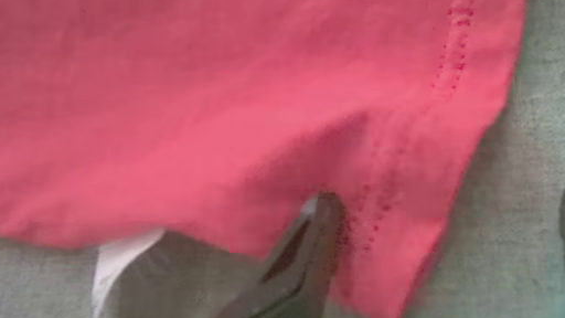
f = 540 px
Which one is more in the foreground, point (283, 43) or the hem at (397, 275)?

hem at (397, 275)

In this picture, how far from the camera is point (376, 156) in m? Leave out the unit.

0.106

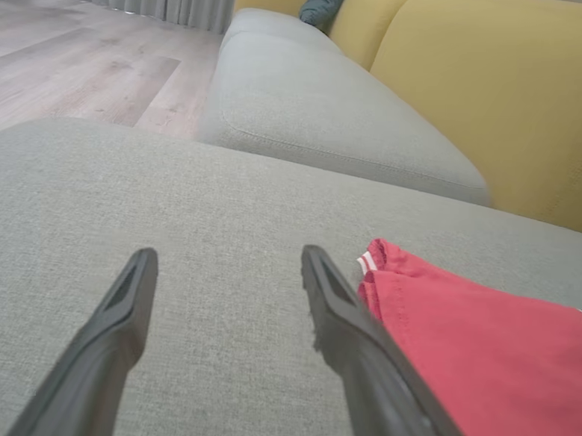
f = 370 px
Which one is more in the foreground, point (217, 154) or point (527, 360)?

point (527, 360)

In this picture, how far from the camera is point (510, 359) in m? Leave out the unit.

0.222

